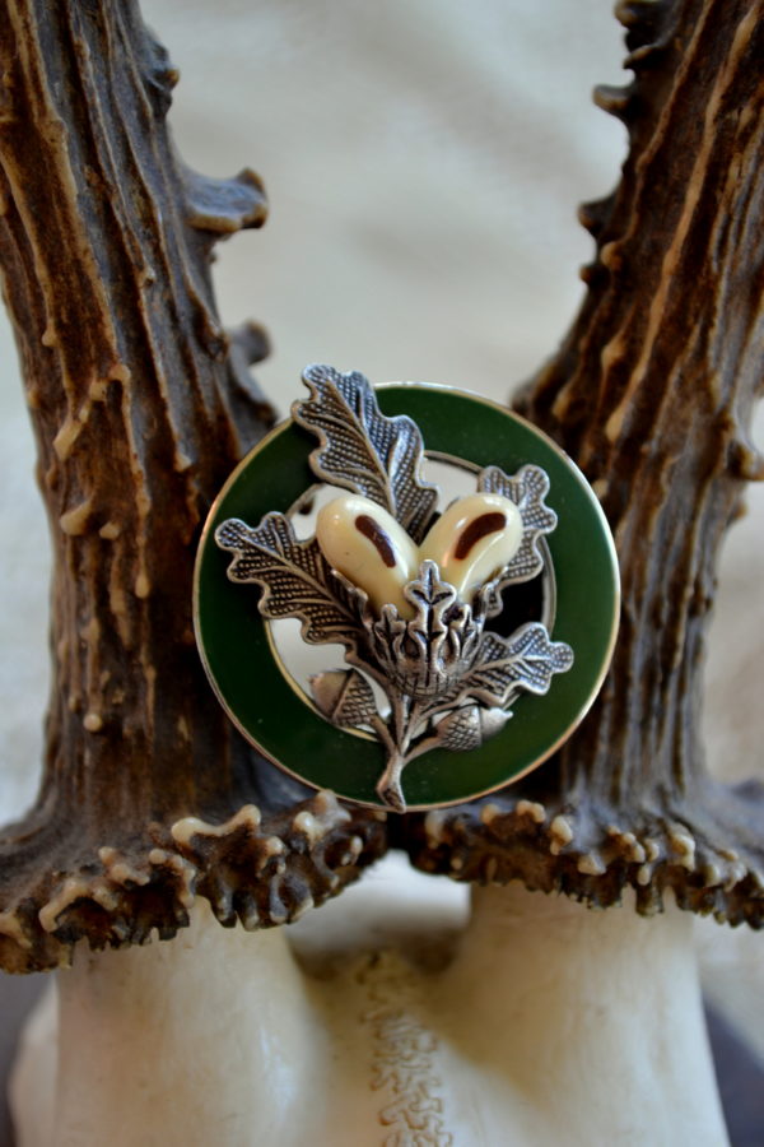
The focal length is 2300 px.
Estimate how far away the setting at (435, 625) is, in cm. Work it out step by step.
Opposite edges: (312, 367), (542, 696)
Real span ≈ 3.7 cm
Apparent span = √((542 − 312)² + (696 − 367)²) = 401 px
Depth = focal length × real span ÷ apparent span = 2300 × 3.7 ÷ 401 = 21.2 cm
